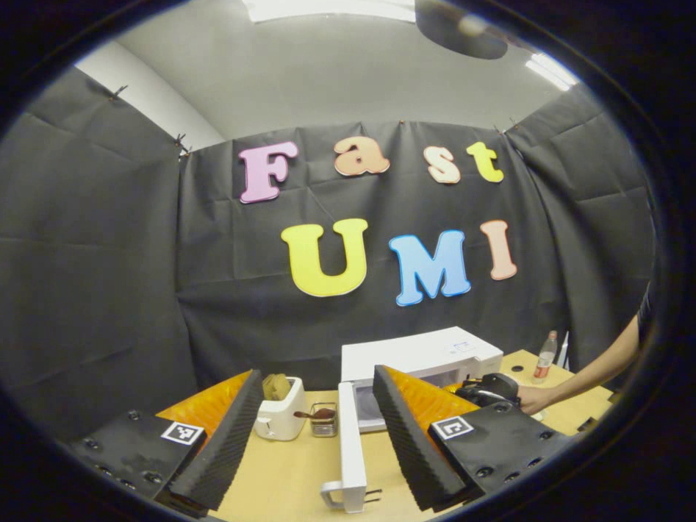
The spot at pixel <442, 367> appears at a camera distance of 500 mm.
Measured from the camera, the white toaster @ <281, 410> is 468 mm away.
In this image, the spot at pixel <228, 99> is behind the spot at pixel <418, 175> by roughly 629 mm.
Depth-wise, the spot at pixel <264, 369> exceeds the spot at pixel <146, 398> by 366 mm.
